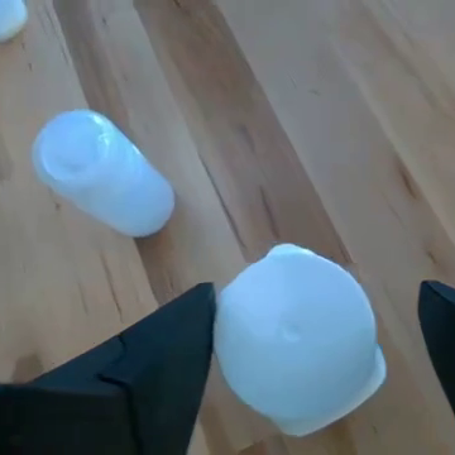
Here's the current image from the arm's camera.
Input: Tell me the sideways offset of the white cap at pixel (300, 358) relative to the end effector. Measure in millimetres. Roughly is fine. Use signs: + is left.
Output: +7
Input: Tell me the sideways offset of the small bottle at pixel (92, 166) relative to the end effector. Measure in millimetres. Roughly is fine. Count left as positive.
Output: +77
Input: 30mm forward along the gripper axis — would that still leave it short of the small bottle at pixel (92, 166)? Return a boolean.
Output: true
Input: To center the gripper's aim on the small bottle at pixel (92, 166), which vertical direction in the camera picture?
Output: up
